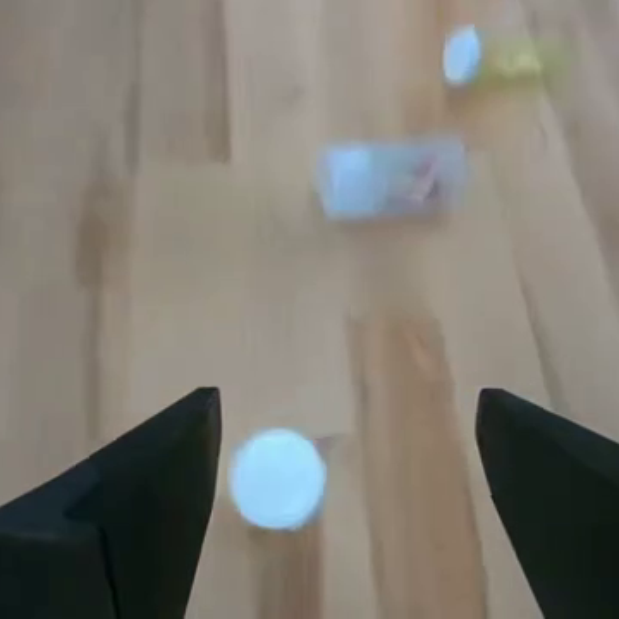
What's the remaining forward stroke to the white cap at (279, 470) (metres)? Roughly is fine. 0.03 m
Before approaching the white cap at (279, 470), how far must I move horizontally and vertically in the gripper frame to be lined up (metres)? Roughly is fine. Left 0.02 m, down 0.04 m
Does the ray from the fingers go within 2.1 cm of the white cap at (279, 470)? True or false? False
